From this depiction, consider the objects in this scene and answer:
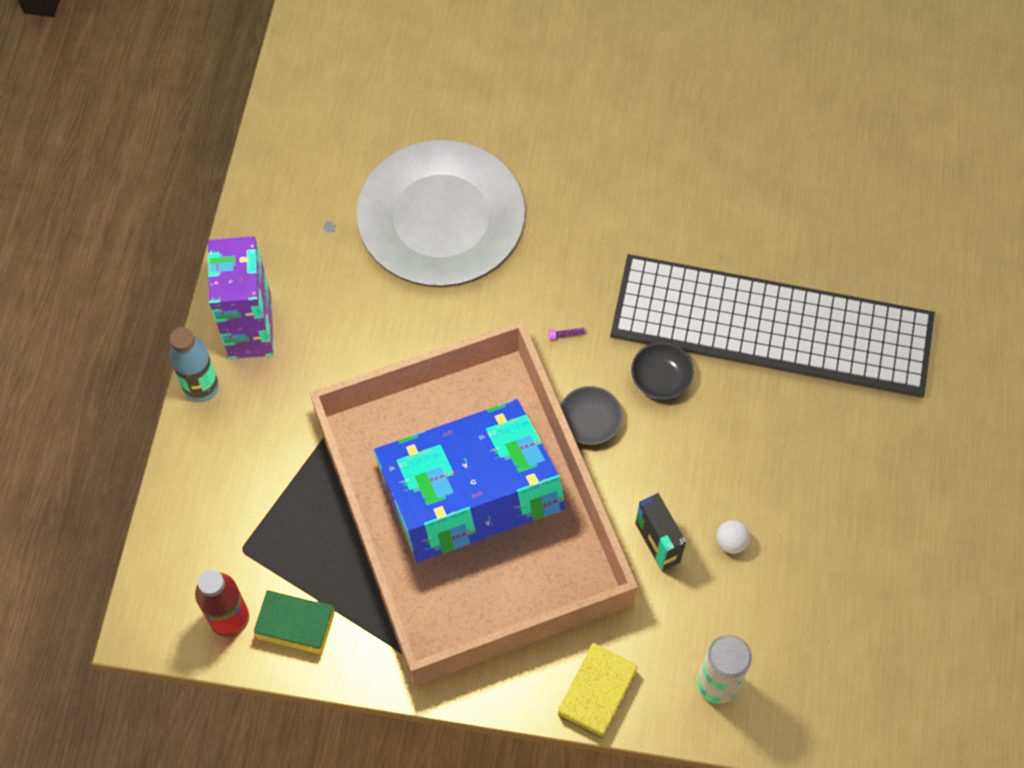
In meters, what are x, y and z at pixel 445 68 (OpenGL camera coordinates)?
(-0.100, 0.473, -2.490)

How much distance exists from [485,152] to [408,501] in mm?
587

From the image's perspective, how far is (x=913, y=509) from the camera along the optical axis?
2.196 m

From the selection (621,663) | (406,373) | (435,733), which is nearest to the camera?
(621,663)

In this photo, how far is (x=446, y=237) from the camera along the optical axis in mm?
2364

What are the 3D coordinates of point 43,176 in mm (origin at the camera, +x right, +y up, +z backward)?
(-943, 418, -3344)

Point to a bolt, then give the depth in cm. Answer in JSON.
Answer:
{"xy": [565, 332], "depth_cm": 229.3}

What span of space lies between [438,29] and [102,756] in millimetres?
1361

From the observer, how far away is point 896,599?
7.036 ft

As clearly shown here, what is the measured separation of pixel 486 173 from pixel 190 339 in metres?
0.523

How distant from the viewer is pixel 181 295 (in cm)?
323.1

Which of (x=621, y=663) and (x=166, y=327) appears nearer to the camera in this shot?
(x=621, y=663)

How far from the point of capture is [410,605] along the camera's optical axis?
7.013ft

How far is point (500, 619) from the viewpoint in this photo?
213.0 centimetres

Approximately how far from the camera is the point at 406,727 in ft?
9.444

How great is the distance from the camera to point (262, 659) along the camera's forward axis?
2111 mm

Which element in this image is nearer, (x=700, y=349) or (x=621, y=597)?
(x=621, y=597)

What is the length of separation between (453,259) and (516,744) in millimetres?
957
